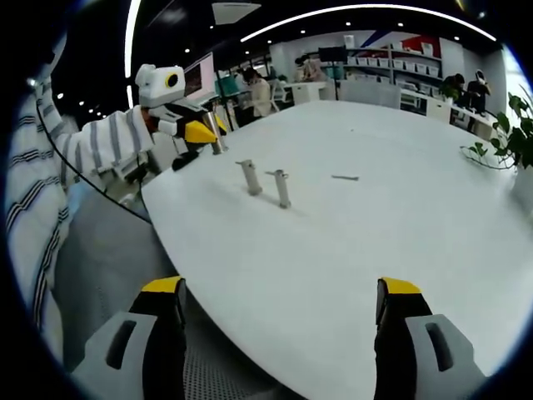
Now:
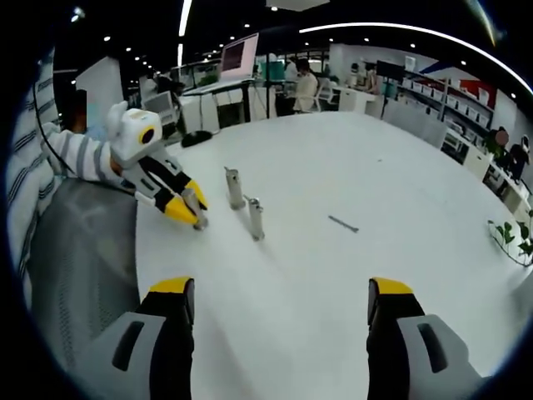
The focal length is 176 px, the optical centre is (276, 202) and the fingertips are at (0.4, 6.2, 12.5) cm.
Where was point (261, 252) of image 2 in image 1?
[293, 215]
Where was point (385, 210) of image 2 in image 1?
[372, 161]
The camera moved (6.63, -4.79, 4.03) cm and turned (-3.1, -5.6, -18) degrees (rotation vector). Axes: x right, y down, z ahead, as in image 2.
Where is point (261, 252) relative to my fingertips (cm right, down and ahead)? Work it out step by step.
Same point in image 1: (293, 215)
Lens distortion: small
With the camera's turn undone = (293, 215) rotated by (3.1, 5.6, 18) degrees = (307, 213)
Shift in x = 307 - 261 = 46 px
Pixels from centre = 307 - 276 = 31 px
Depth = (focal length * move right - pixels from centre * move ahead) / shift = (176 * 6.63 - 31 * 4.03) / 46 = (1166.88 - 124.93) / 46 = 1041.95 / 46 = 22.7 cm
Right of the camera ≈ -1.9 cm
Down from the camera ≈ 6.6 cm
Offset = (right, down, depth) - fingertips = (-1.9, 6.6, 22.7) - (0.4, 6.2, 12.5) = (-2.3, 0.4, 10.2) cm
Is that point where the fingertips would close? no
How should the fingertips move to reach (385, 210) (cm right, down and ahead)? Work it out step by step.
Same point in image 1: (372, 161)
Lens distortion: too large to triangulate
Depth ≈ 27.3 cm
Right of the camera ≈ 19.5 cm
Down from the camera ≈ 1.4 cm
Offset = (right, down, depth) - fingertips = (19.5, 1.4, 27.3) - (0.4, 6.2, 12.5) = (19.1, -4.8, 14.8) cm
Is that point where the fingertips would close? no
